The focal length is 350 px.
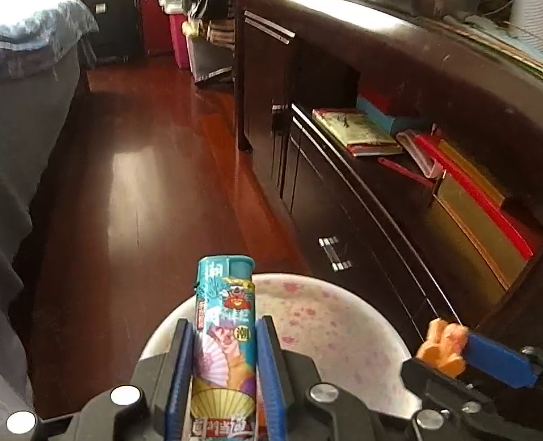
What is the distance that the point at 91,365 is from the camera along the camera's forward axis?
0.63m

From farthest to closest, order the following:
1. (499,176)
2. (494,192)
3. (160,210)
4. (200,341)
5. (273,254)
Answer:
(160,210) > (273,254) > (494,192) > (499,176) > (200,341)

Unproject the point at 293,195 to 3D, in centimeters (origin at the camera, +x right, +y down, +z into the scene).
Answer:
(5.3, -6.1, 85.2)

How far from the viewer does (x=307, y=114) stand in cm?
72.5

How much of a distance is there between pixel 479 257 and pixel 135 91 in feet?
6.07

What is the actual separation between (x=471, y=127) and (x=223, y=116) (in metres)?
1.35

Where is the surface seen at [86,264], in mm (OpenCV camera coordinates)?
(-491, 114, 833)

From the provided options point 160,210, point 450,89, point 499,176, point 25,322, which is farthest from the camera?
point 160,210

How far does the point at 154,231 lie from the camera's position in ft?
3.13

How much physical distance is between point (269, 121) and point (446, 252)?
62.0cm

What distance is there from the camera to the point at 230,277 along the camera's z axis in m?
0.13

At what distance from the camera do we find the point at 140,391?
74 millimetres

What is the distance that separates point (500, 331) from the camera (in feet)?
1.02

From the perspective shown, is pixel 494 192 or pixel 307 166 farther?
pixel 307 166

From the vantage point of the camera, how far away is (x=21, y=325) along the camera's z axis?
0.66 metres

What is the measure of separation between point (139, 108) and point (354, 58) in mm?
1385

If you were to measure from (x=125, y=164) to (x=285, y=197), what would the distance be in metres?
0.66

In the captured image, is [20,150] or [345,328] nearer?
[345,328]

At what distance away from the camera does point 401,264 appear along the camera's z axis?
464 mm

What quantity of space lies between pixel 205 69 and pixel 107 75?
29.15 inches

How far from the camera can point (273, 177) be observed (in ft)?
3.23

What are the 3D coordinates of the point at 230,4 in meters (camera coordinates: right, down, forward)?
(-0.148, -0.933, 1.288)

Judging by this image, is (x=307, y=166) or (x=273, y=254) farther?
(x=273, y=254)
